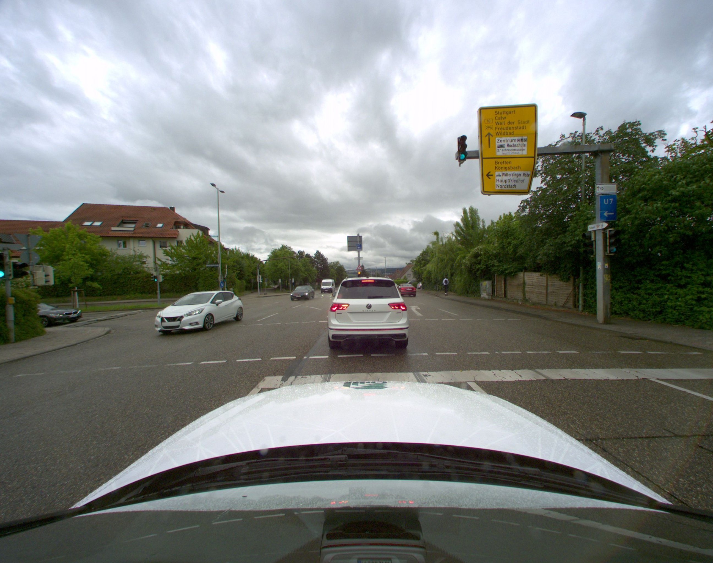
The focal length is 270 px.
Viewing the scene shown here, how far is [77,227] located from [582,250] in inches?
1981

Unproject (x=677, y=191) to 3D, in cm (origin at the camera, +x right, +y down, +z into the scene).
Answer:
(872, -241, 735)

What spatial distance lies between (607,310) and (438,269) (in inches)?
885

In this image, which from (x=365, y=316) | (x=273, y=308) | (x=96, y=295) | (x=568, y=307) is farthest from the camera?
(x=96, y=295)

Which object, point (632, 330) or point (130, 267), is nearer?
point (632, 330)

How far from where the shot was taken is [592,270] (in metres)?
11.4

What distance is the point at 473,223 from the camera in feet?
77.7

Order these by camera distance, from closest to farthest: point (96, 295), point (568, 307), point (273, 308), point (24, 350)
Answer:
point (24, 350), point (568, 307), point (273, 308), point (96, 295)

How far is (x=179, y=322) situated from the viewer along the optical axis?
9562mm

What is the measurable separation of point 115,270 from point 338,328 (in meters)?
40.3

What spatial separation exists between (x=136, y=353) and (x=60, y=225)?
48.2 meters

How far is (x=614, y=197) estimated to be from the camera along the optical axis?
933 cm

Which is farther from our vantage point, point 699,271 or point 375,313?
point 699,271

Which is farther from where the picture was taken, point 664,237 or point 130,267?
point 130,267

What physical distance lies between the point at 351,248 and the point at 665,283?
29.8 m

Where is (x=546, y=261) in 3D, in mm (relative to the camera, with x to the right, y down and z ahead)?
(9545, -951, 13755)

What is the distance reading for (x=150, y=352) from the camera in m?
6.59

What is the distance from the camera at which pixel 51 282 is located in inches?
486

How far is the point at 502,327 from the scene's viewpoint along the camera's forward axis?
29.3ft

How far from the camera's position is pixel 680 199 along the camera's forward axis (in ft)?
24.4

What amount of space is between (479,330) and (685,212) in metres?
6.45

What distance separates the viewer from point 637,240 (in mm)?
9368

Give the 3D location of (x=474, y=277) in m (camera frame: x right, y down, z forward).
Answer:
(9.63, -0.19, 22.66)
